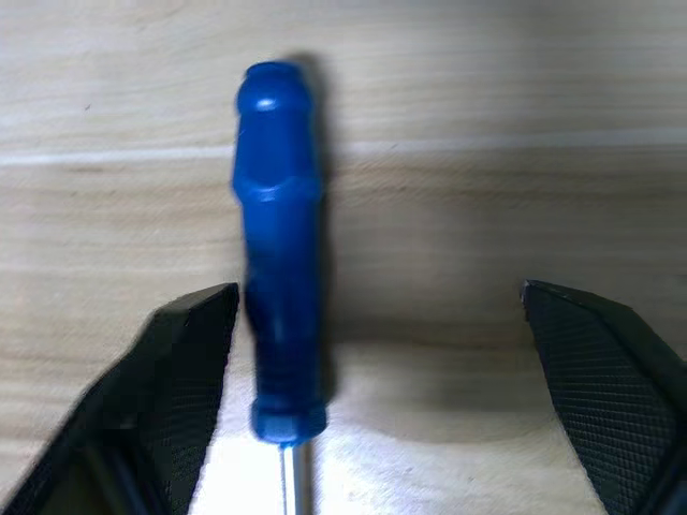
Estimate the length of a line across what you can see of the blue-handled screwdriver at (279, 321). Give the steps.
True size ≈ 10.6 cm
Endpoints: (275, 61), (283, 491)
Size in pixels = √((283 − 275)² + (491 − 61)²) = 430 px
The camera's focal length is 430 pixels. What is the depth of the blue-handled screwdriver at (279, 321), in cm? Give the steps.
Depth = focal length × true size / size in pixels = 430 × 10.6 / 430 = 10.6 cm
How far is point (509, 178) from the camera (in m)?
0.107
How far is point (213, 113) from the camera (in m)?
0.120
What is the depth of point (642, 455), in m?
0.062
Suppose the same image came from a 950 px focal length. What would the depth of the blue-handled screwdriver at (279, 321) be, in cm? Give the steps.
Depth = focal length × true size / size in pixels = 950 × 10.6 / 430 = 23.4 cm
